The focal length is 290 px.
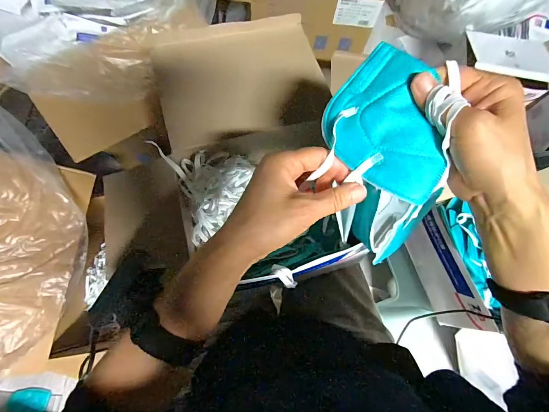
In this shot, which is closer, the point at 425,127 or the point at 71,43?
the point at 425,127

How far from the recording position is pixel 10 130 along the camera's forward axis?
1.727ft

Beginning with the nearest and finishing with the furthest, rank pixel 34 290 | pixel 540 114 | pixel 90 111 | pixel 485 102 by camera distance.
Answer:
pixel 485 102 < pixel 34 290 < pixel 90 111 < pixel 540 114

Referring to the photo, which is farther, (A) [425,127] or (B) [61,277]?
(B) [61,277]

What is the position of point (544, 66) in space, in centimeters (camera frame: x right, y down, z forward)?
(82.9, -42.8, 87.5)

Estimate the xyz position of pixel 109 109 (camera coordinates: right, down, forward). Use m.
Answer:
(-0.366, -0.213, 0.635)

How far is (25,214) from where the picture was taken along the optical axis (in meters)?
0.519

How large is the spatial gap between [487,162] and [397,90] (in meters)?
0.089

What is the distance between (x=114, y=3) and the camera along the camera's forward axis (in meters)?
0.562

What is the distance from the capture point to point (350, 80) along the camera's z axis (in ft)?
0.846

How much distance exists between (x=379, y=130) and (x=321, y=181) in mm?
65

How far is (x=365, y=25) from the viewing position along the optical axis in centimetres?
87.7

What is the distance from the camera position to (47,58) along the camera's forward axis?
0.566 metres

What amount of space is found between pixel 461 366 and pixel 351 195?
91.3 cm

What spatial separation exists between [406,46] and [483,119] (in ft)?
3.843

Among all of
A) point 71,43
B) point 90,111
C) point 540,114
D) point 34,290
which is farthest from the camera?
point 540,114

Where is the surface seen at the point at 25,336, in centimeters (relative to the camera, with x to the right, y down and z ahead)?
(-42.7, 22.4, 48.9)

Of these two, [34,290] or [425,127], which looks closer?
[425,127]

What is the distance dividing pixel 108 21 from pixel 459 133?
659 mm

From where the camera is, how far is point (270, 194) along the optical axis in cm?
22.6

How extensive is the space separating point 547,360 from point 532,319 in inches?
1.42

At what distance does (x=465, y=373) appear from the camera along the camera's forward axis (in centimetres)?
82.2

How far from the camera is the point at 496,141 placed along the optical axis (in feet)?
0.680
